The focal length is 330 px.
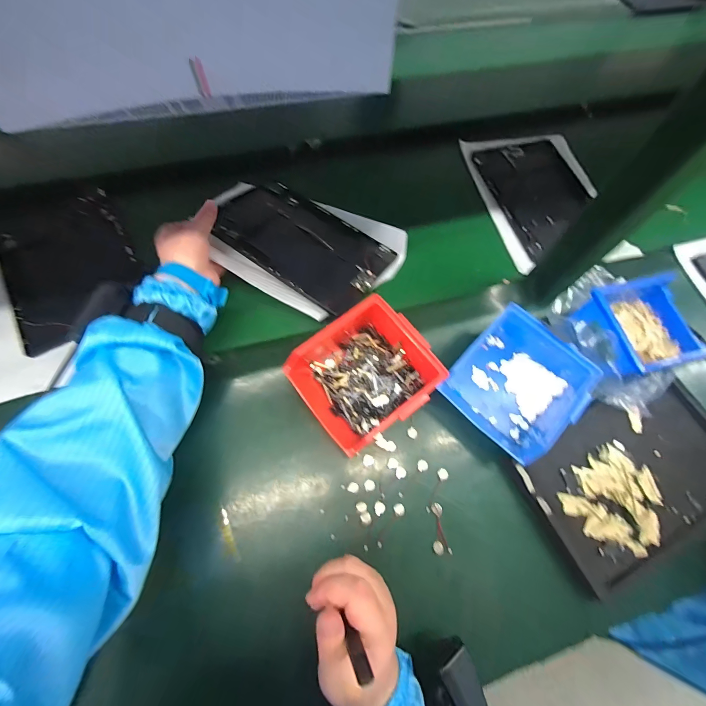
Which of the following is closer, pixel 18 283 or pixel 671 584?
pixel 671 584

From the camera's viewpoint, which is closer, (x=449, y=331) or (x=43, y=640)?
(x=43, y=640)

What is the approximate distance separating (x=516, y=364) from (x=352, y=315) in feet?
0.723

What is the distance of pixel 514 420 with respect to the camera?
0.393 meters

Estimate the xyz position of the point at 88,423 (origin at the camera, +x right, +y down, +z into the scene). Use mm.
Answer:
(-202, 54, 250)

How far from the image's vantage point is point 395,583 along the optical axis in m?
0.326

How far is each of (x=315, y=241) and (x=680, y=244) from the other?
0.541 metres

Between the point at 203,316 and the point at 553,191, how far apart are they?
0.551 m

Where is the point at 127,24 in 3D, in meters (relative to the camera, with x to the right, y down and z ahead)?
(-0.336, -0.489, 0.489)

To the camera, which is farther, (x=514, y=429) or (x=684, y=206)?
(x=684, y=206)

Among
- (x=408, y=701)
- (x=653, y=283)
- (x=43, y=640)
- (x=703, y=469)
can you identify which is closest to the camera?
(x=43, y=640)

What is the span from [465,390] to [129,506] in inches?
13.74

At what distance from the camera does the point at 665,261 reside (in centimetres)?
47.6

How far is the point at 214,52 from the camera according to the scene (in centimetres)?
59.1

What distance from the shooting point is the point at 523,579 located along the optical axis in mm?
324

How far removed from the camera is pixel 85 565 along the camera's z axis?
0.215 metres

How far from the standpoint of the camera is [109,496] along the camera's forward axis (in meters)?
0.242

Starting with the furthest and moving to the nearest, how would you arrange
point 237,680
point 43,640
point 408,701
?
point 237,680 > point 408,701 > point 43,640

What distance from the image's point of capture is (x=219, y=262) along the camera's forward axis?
385mm

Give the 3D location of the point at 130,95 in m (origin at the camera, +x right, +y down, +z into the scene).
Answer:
(-0.374, -0.435, 0.553)

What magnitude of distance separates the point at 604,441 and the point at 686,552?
0.401 ft

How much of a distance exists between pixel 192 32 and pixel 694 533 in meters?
0.986

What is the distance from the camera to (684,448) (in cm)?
37.9
